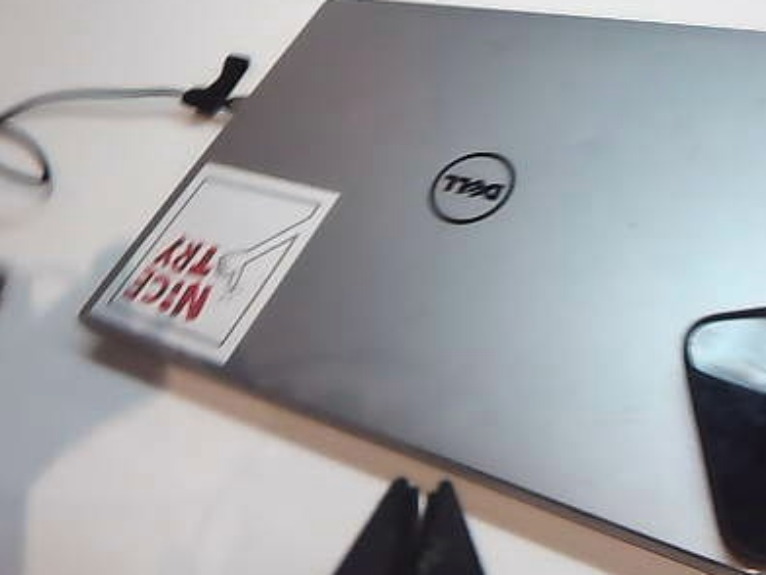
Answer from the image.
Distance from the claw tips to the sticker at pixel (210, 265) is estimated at 13.4 in.
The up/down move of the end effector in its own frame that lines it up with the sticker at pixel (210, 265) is 6.7 in down.
